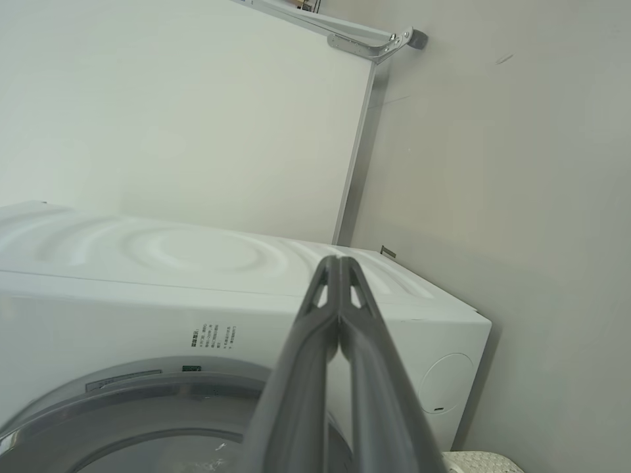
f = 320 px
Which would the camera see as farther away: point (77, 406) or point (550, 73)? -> Point (550, 73).
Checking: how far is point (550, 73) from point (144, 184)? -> 35.1 inches.
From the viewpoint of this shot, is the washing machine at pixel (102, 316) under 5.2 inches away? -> No.
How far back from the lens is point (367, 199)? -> 39.7 inches.
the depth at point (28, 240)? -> 16.1 inches.
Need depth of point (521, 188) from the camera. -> 19.5 inches.
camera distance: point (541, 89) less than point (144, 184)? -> Yes.
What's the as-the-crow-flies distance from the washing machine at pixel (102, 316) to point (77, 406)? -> 3.1 inches.
